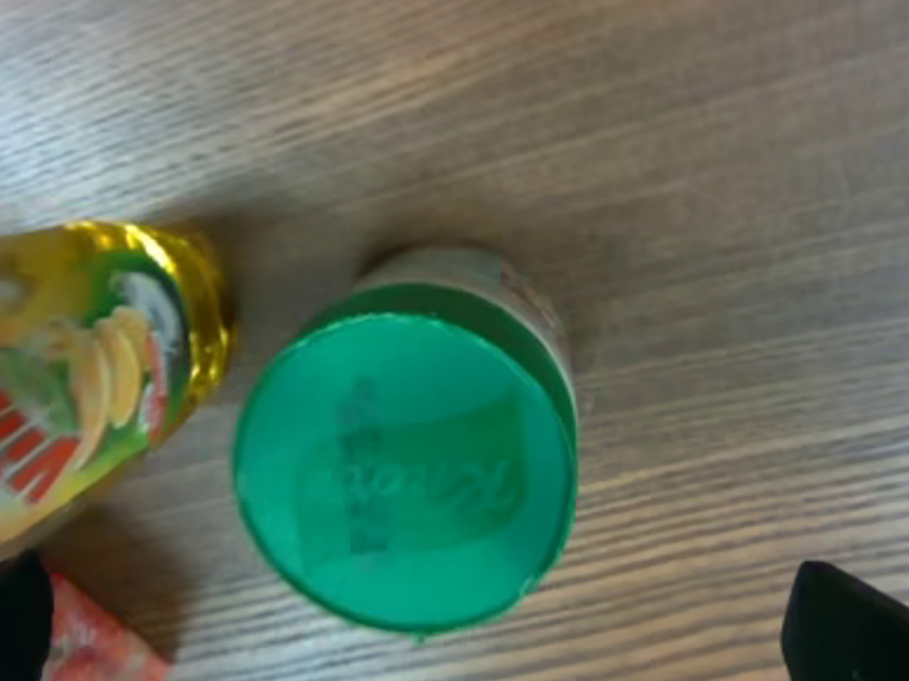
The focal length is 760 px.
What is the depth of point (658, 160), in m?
0.199
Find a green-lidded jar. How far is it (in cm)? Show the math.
Position in the image: (407, 428)
Edge pixels: (305, 331), (546, 571)
Apparent size = sqrt((546 - 305)^2 + (571 - 331)^2) = 340 px
Actual size ≈ 5.8 cm
Depth = focal length * actual size / apparent size = 760 * 5.8 / 340 = 13.0 cm
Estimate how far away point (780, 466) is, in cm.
21.3
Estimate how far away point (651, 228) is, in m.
0.204
